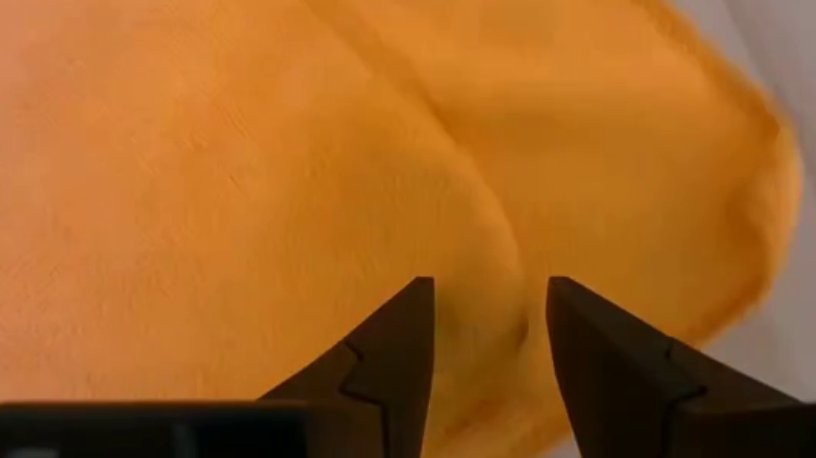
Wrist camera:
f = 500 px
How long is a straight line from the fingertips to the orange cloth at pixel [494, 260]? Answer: Around 1 cm.
